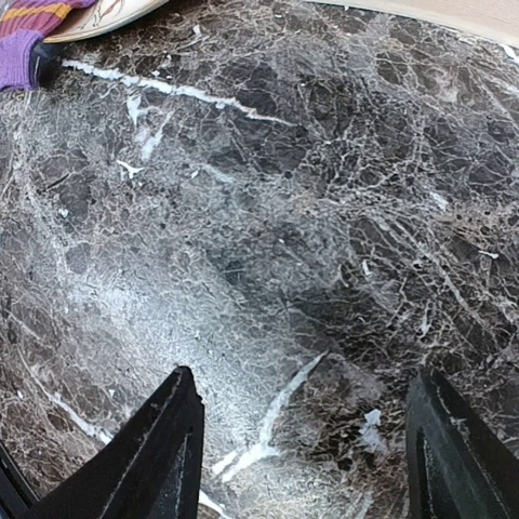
gripper approach offset of the round beige plate near 108,15 (inches): 7.0
side offset from the fingertips to the round beige plate near 108,15 (inches; positive means right): -4.8
